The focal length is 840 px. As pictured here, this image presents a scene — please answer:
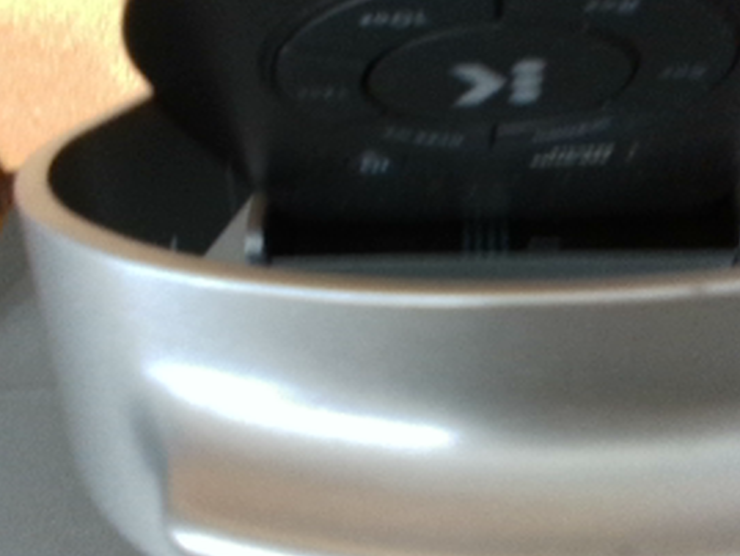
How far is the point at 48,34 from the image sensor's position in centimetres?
52.9

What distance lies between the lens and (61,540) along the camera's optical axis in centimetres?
40.8

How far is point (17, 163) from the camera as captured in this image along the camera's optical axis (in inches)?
24.19

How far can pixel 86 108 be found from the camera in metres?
0.57

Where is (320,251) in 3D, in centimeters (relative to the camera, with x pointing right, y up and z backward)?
(-1.2, 0.7, -20.9)

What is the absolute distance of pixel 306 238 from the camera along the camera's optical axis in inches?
8.26

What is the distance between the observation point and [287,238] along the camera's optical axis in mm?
210

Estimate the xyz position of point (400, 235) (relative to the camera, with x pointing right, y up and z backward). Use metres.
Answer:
(0.007, 0.011, -0.208)

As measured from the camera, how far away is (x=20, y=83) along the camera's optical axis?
560 millimetres

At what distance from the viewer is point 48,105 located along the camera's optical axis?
0.57 meters

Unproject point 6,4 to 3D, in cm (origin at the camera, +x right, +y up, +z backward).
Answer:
(-22.2, 16.7, -51.6)

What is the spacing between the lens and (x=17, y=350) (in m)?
0.51
